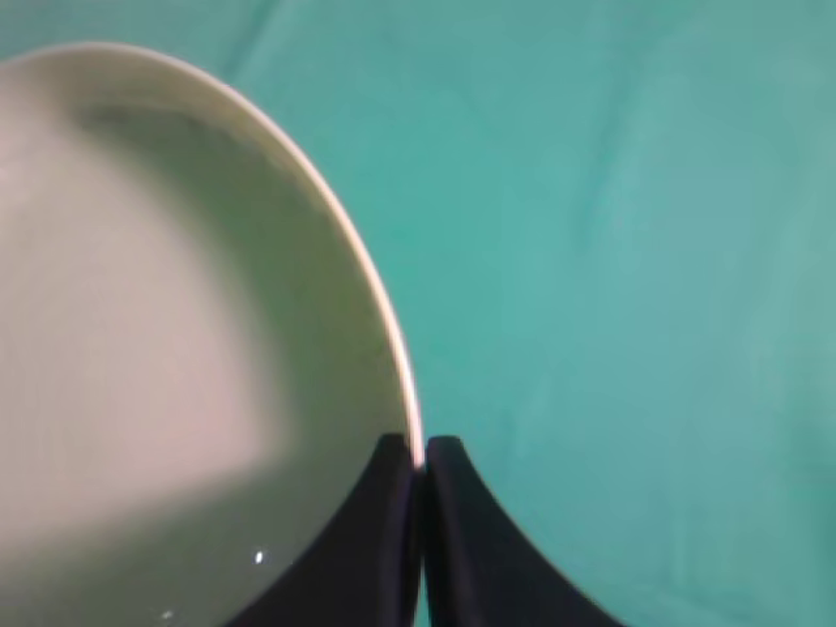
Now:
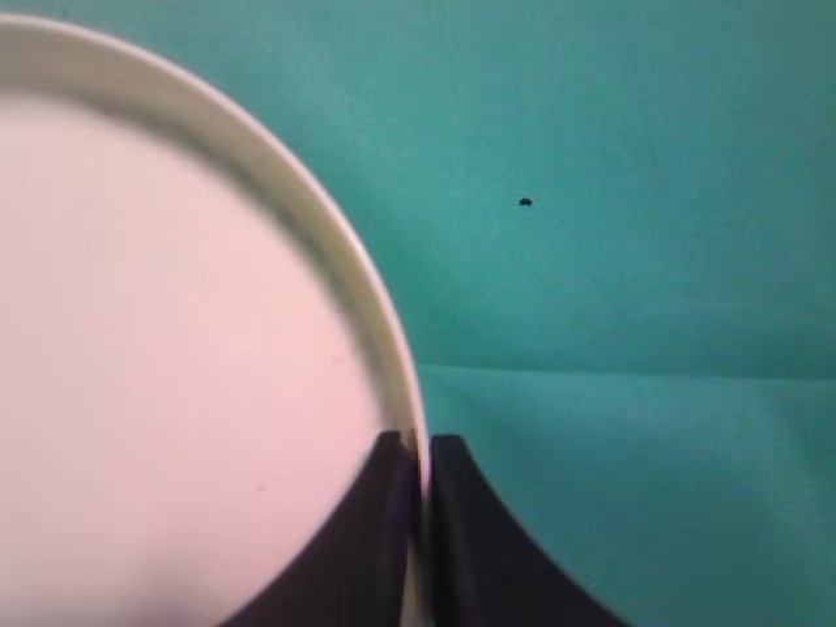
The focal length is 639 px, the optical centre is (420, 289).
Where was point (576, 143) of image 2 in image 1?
out of view
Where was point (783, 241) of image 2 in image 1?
out of view
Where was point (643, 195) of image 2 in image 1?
out of view
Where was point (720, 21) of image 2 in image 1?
out of view
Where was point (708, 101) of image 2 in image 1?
out of view
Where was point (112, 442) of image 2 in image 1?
out of view
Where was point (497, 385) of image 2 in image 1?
out of view
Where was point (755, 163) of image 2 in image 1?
out of view
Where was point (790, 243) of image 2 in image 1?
out of view
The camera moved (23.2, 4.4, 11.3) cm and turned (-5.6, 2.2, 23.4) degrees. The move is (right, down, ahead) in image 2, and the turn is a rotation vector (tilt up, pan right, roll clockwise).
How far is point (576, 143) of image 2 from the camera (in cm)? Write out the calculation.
Same point in image 1: out of view, so can't triangulate
Depth ≈ 20.0 cm
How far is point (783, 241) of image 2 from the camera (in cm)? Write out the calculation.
Same point in image 1: out of view, so can't triangulate
Depth ≈ 20.6 cm
